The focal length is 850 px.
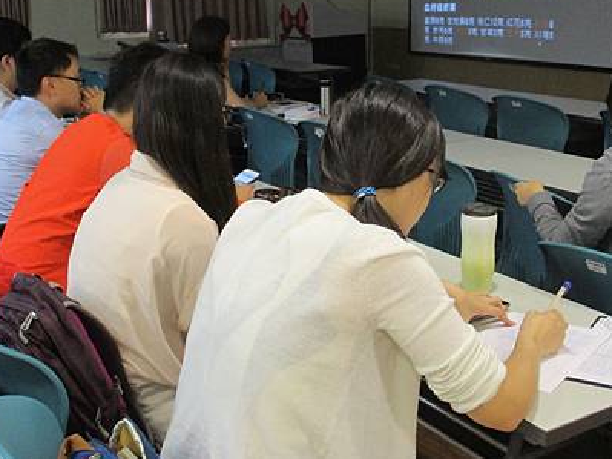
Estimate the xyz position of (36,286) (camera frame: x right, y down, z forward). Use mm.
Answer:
(-529, 111, 1681)

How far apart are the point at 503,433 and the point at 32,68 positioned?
227cm

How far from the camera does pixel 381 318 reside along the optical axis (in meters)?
1.20

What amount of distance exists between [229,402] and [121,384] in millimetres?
541

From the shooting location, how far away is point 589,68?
6640mm

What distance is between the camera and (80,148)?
92.8 inches

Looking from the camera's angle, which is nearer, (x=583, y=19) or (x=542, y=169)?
(x=542, y=169)

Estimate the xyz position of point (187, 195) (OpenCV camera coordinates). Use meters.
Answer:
(-0.25, -0.07, 1.79)

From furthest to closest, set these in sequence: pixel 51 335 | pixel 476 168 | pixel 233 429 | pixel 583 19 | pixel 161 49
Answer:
pixel 583 19, pixel 476 168, pixel 161 49, pixel 51 335, pixel 233 429

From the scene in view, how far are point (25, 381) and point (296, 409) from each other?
24.1 inches

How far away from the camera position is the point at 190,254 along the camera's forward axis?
1698mm

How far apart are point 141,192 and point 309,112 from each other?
10.8ft

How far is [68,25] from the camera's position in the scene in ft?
26.1

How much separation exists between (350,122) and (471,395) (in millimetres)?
467

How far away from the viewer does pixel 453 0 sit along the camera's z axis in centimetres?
772

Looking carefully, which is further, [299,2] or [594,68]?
[299,2]

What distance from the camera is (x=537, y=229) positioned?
94.1 inches

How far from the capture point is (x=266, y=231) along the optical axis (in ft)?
4.26

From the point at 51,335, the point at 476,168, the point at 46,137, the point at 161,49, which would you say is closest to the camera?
the point at 51,335

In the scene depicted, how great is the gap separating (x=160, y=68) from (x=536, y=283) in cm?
158

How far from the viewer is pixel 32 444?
47.7 inches

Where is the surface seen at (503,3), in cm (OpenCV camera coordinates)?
(169, -193, 717)

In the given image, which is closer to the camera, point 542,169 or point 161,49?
point 161,49
